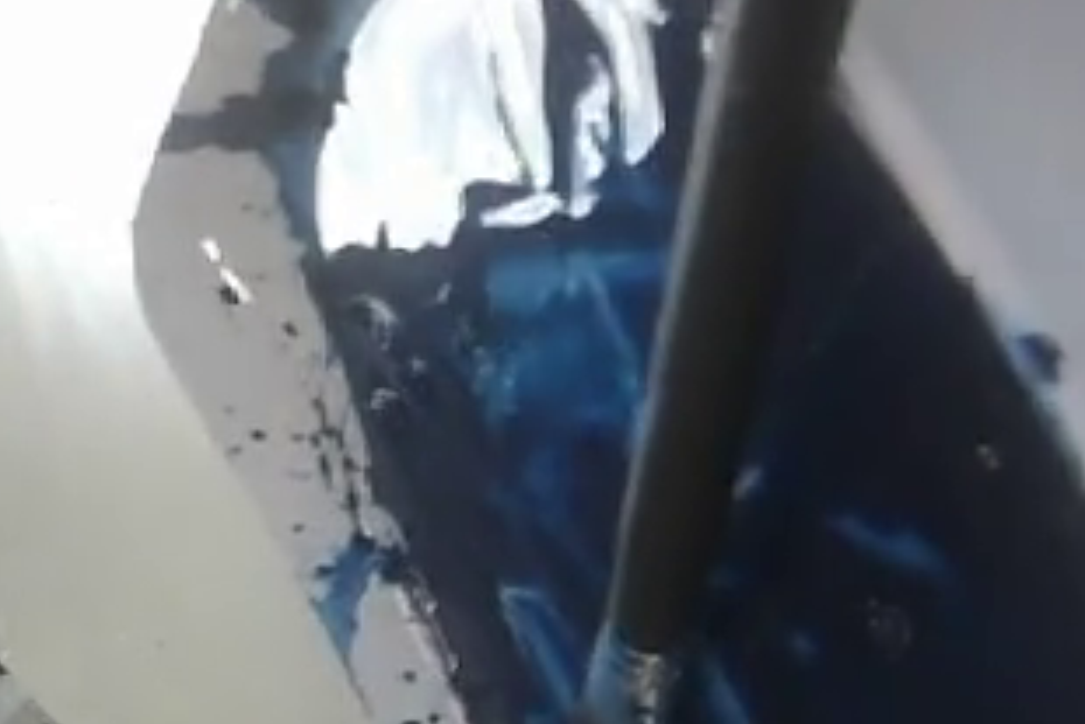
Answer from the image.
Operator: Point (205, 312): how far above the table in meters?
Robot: Point (205, 312) is 0.021 m above the table.
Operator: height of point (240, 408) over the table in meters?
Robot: Point (240, 408) is 0.020 m above the table.
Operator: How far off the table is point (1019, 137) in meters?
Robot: Point (1019, 137) is 0.000 m above the table.
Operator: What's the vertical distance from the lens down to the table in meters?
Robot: The camera is 0.117 m above the table.
